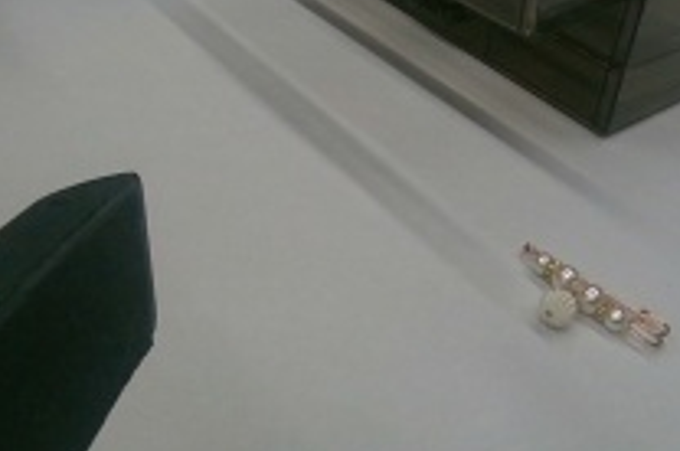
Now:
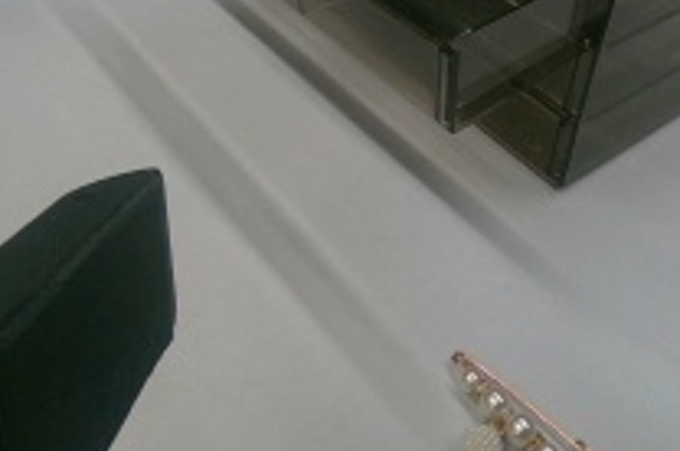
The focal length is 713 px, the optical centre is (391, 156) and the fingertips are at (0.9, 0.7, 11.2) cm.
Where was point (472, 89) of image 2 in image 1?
[548, 11]
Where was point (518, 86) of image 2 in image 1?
[570, 37]
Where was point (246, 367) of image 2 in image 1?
[338, 250]
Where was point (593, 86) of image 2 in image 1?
[639, 34]
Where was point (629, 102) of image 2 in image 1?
[666, 60]
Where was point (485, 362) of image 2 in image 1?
[553, 251]
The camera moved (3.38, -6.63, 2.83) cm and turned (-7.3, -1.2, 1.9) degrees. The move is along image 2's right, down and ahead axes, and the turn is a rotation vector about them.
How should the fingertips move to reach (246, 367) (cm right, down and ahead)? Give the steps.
Same point in image 1: (338, 250)
Lens distortion: small
With the camera's turn undone = (338, 250) rotated by (7.3, 1.2, -1.9) degrees = (355, 160)
Shift in y = 160 - 367 = -207 px
Pixels from centre = 160 - 156 = 4 px
Depth = (focal length × move down - pixels from centre × move ahead) / shift = (713 × (-6.63) - 4 × 2.83) / (-207) = (-4727.19 - 11.32) / (-207) = -4738.51 / (-207) = 22.9 cm
Right of the camera = (x - centre x) × depth / focal length = (246 - 391) × 22.9 / 713 = -4.7 cm
Down from the camera = (y - centre y) × depth / focal length = (367 - 156) × 22.9 / 713 = 6.8 cm
Offset = (right, down, depth) - fingertips = (-4.7, 6.8, 22.9) - (0.9, 0.7, 11.2) = (-5.6, 6.1, 11.7) cm
If I closed now, would that point be between the fingertips? no
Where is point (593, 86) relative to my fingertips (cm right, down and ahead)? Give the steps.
Same point in image 1: (639, 34)
Lens distortion: small
With the camera's turn undone = (639, 34) rotated by (7.3, 1.2, -1.9) degrees = (658, -72)
Shift in y = -72 - 86 = -158 px
Pixels from centre = -72 - 156 = -228 px
Depth = (focal length × move down - pixels from centre × move ahead) / shift = (713 × (-6.63) - (-228) × 2.83) / (-158) = (-4727.19 - (-645.24)) / (-158) = -4081.95 / (-158) = 25.8 cm
Right of the camera = (x - centre x) × depth / focal length = (593 - 391) × 25.8 / 713 = 7.3 cm
Down from the camera = (y - centre y) × depth / focal length = (86 - 156) × 25.8 / 713 = -2.5 cm
Offset = (right, down, depth) - fingertips = (7.3, -2.5, 25.8) - (0.9, 0.7, 11.2) = (6.4, -3.2, 14.6) cm
If I closed now, would that point be between the fingertips? no
